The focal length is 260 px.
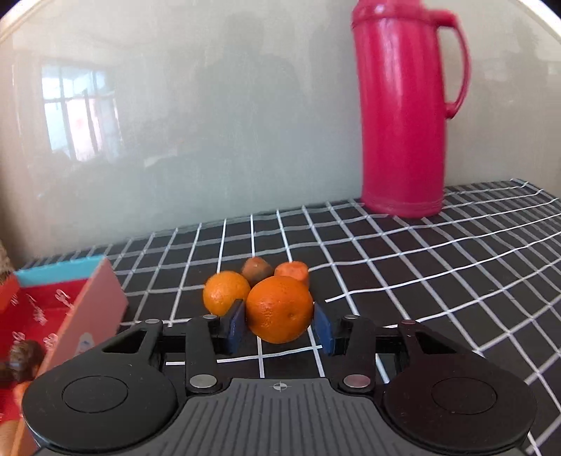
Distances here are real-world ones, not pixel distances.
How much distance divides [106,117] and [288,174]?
12.59 inches

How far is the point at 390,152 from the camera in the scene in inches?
12.20

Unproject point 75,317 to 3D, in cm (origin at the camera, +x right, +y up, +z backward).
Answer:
(-14.7, -5.4, -13.9)

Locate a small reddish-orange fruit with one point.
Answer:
(293, 274)

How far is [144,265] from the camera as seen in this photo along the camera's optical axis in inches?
11.82

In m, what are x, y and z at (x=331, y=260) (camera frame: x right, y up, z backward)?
(0.052, -0.019, -0.266)

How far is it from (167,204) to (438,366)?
0.423 meters

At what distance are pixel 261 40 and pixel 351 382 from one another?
1.374 ft

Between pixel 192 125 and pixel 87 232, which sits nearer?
pixel 192 125

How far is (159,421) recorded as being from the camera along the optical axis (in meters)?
0.043

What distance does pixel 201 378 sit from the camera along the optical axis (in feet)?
0.203

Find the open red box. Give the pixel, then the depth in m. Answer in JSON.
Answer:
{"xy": [63, 309], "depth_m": 0.219}

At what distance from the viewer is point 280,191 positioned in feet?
1.364

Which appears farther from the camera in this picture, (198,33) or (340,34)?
(340,34)

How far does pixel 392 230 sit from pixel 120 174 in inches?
16.53

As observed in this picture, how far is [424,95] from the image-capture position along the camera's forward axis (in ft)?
0.847

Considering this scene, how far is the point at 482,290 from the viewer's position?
189 mm

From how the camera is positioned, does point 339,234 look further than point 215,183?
No

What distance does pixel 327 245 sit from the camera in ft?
0.969

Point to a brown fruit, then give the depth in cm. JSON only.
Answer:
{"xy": [257, 269], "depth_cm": 22.0}

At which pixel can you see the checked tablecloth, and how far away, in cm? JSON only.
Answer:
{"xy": [421, 267], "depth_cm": 23.6}
